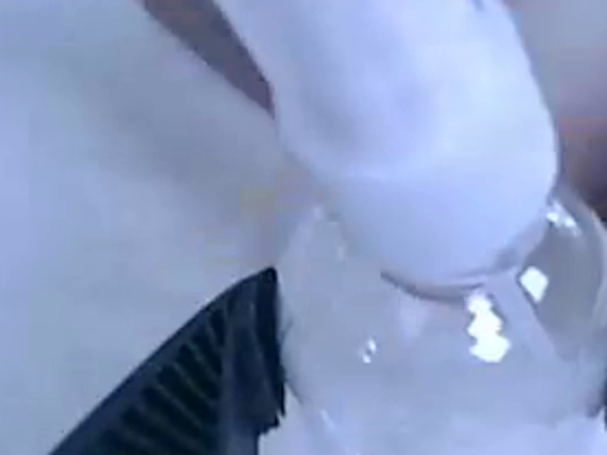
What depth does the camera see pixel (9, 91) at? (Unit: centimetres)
Approx. 27.4 centimetres.
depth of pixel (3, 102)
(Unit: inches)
Approx. 10.7 inches.
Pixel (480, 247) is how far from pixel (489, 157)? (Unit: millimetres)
Approx. 12 millimetres.
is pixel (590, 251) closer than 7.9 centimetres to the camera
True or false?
False.
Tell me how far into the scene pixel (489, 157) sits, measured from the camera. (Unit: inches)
Approx. 3.2 inches.
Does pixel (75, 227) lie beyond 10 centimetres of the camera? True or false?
True.
